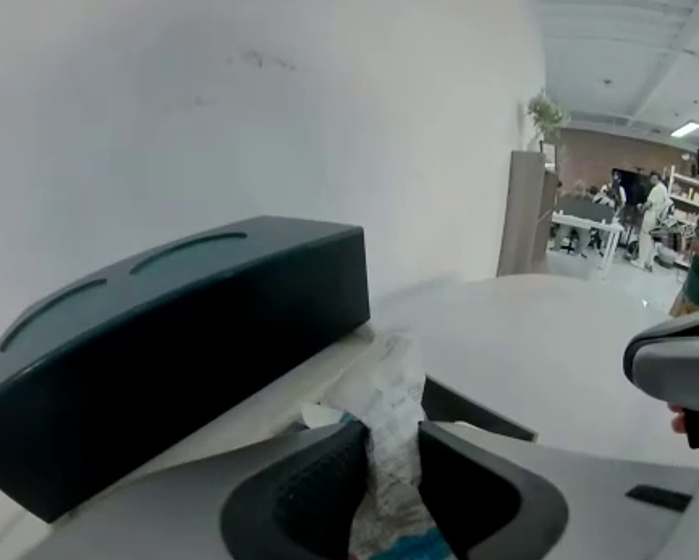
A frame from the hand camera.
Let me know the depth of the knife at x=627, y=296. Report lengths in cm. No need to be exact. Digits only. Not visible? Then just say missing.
missing
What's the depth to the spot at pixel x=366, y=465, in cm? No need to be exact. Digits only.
9
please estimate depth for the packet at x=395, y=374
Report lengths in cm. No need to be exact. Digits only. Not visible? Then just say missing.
11
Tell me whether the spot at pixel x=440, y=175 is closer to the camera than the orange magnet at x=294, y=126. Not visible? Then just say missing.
missing
